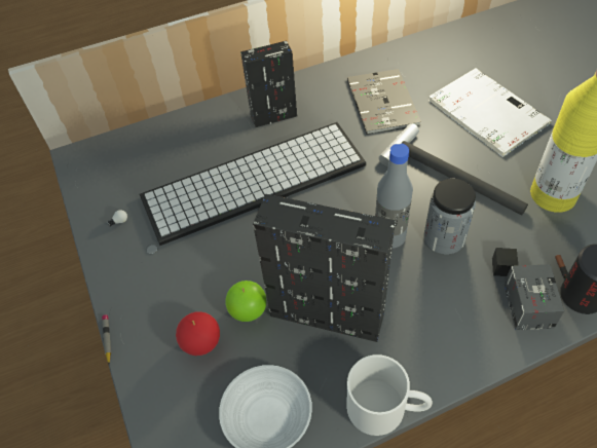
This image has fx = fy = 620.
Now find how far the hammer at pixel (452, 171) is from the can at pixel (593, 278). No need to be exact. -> 0.4 m.
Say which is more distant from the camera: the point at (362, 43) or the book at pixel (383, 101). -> The point at (362, 43).
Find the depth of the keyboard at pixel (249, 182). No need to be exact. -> 1.2 m.
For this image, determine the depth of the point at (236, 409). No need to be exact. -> 1.0 m.
